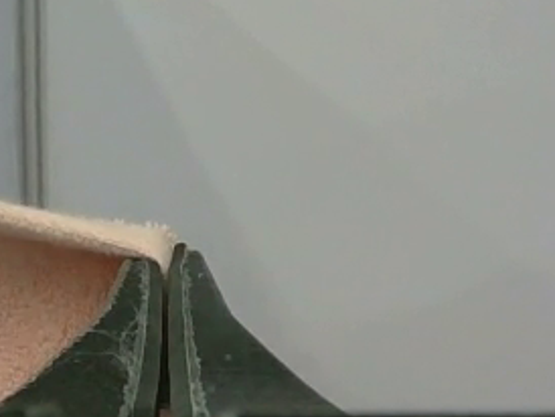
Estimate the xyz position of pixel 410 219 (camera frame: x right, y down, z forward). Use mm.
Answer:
(125, 10, 786)

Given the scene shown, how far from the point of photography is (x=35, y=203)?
106.5cm

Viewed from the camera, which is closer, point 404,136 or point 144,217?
point 404,136

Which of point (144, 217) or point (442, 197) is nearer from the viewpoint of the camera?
point (442, 197)

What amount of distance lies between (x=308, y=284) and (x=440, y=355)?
15.2 centimetres

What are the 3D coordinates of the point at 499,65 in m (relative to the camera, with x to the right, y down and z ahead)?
(0.192, -0.126, 0.713)

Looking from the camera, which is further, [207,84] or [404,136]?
[207,84]

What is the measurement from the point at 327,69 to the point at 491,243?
22.8 cm

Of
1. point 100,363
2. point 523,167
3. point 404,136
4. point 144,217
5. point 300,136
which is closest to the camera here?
point 100,363

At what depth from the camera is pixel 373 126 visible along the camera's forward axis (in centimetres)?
78.7

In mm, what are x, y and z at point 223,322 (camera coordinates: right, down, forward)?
(-7, 15, 108)

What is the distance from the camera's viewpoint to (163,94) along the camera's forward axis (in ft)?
3.028

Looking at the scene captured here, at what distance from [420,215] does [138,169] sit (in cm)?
36.3

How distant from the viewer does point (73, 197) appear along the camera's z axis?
104.4cm

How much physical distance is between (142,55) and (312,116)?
0.793ft

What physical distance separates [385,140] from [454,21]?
0.424ft

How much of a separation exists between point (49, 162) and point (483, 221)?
0.588 metres

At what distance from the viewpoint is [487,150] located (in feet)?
2.405

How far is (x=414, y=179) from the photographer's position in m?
0.775

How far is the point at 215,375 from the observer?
0.089 m

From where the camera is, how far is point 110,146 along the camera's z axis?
98.6 cm

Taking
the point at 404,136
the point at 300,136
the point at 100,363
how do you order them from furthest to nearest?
the point at 300,136
the point at 404,136
the point at 100,363

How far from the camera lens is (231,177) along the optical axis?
0.892m
